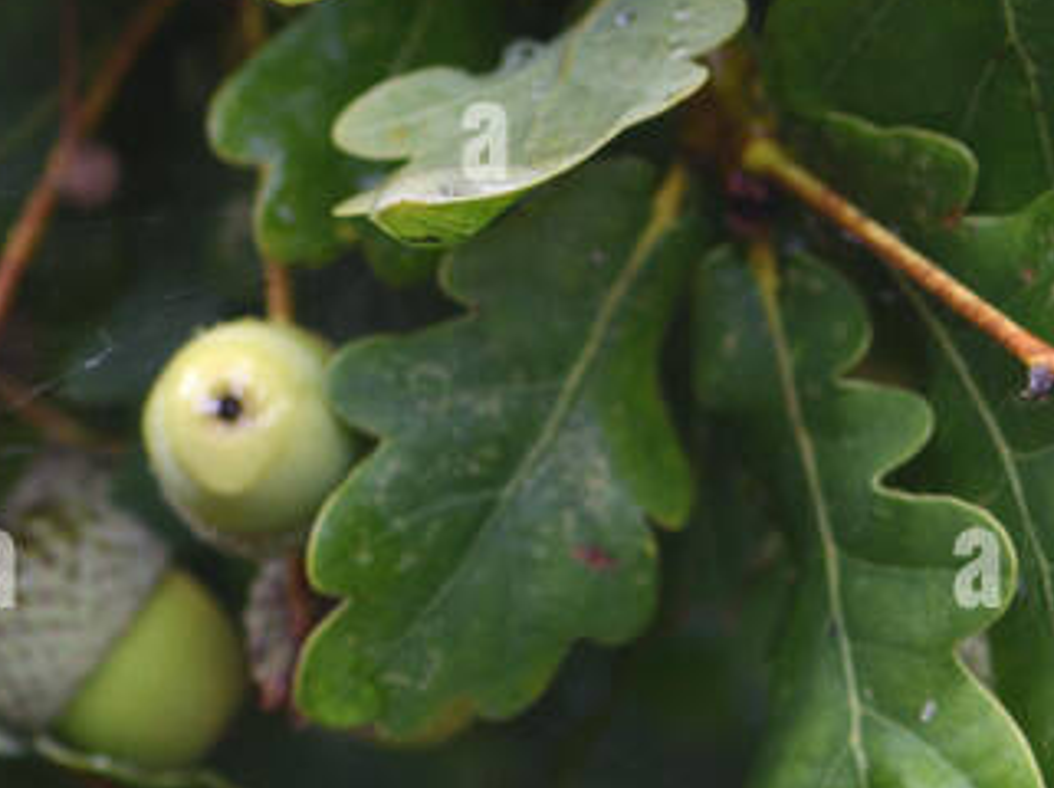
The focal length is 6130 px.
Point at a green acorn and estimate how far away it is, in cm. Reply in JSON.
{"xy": [96, 635], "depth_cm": 43.3}
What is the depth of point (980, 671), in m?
0.411
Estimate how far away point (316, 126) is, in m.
0.413
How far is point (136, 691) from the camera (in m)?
0.436
